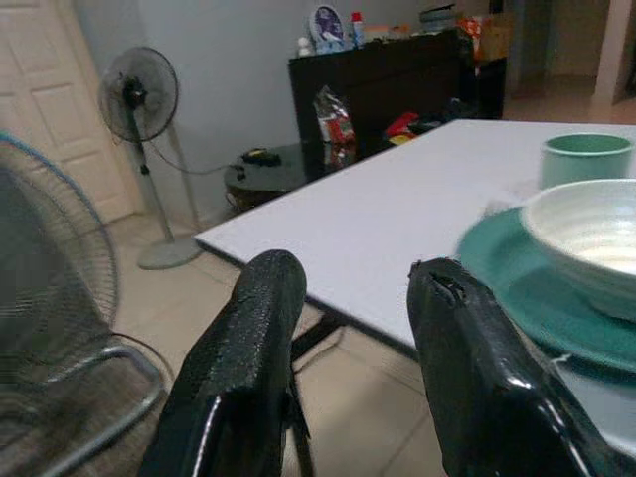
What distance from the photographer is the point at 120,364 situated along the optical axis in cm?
76.6

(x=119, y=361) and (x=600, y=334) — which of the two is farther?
(x=119, y=361)

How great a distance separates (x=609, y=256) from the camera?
1.023 ft

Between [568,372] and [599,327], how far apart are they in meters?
0.04

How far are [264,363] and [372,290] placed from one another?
0.33 m

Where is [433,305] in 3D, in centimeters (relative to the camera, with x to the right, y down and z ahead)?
(2.2, 1.4, 8.1)

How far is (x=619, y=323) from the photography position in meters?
0.27

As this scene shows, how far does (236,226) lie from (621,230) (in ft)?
1.48

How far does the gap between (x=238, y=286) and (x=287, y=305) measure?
0.01 metres

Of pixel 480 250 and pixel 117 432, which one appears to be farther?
pixel 117 432

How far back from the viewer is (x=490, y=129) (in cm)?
82.5

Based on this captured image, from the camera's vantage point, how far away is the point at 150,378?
730 mm

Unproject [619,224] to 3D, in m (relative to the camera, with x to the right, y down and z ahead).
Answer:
(0.235, -0.011, 0.317)

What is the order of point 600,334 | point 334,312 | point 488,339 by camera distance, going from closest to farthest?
point 488,339 < point 600,334 < point 334,312

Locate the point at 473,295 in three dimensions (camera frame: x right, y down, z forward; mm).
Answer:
(28, 10, 73)

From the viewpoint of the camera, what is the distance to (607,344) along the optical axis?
255 mm

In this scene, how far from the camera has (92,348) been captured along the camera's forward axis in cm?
72.9

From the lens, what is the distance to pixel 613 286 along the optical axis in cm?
23.8

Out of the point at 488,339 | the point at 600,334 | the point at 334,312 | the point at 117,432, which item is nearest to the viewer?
the point at 488,339

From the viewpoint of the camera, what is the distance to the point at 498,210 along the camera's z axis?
48.4 centimetres

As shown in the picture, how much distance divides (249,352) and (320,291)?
0.34 metres

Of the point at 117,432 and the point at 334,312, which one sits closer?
the point at 334,312

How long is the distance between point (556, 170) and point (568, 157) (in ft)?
0.06
